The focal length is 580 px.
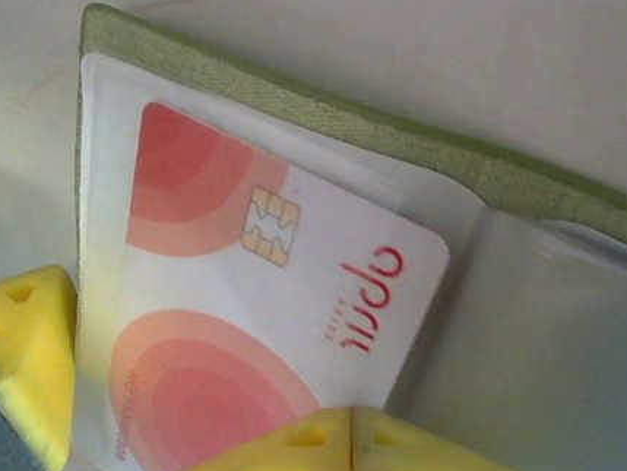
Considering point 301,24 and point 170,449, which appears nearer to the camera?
point 301,24

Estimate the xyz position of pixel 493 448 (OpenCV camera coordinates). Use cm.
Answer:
(3.1, 3.6, 9.7)

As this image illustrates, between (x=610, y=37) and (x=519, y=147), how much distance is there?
18mm

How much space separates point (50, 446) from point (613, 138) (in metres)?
0.113

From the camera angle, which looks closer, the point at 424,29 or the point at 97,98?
the point at 424,29

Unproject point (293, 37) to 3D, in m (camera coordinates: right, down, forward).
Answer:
(-0.003, -0.032, 0.093)

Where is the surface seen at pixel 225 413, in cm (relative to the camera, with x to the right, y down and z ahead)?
(-1.7, 3.6, 11.6)

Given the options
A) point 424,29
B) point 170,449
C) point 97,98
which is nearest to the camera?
point 424,29

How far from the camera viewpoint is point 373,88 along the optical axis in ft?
0.292

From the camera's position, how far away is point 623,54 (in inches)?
2.77

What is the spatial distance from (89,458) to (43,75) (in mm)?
93

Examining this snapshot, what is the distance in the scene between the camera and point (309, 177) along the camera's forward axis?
3.65 inches

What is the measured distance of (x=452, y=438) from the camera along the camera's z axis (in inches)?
3.94

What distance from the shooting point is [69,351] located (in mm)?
128

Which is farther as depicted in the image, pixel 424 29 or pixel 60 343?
pixel 60 343

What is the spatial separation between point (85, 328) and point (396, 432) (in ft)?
0.251

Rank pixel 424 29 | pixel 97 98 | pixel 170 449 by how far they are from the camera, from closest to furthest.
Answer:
pixel 424 29 < pixel 97 98 < pixel 170 449

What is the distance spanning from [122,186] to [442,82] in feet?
0.205

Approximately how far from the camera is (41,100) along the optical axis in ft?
0.424

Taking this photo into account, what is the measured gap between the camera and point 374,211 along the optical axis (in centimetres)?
9.0

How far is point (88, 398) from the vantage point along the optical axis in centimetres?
13.6

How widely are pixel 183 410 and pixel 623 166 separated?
0.313 feet

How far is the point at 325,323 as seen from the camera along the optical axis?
99 mm
